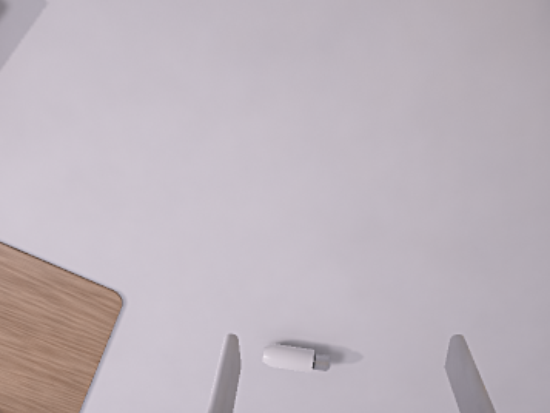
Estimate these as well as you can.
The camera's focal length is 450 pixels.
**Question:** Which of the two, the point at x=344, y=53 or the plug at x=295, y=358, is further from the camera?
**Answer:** the plug at x=295, y=358

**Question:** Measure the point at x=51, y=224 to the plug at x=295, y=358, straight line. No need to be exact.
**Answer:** 202mm

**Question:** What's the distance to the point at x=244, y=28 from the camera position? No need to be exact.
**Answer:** 290mm

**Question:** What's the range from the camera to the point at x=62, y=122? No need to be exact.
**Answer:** 315mm

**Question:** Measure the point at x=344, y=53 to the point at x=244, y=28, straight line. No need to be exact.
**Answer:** 64mm

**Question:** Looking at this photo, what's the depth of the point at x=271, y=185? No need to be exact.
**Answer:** 316mm

